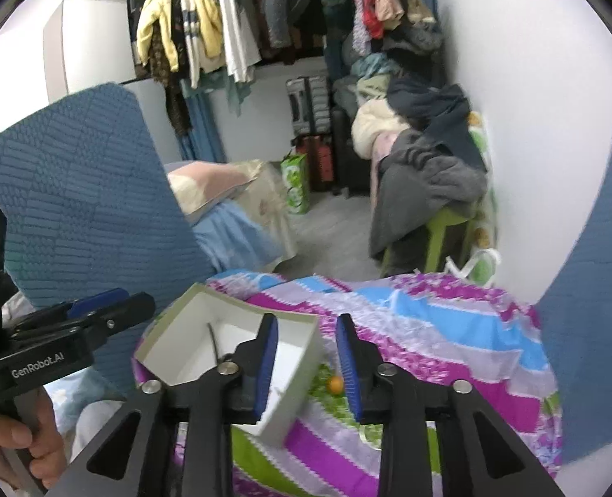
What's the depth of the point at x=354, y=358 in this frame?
0.080 m
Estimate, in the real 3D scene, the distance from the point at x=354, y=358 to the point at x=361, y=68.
1.656 m
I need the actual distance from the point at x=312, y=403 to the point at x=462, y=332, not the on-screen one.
0.280 m
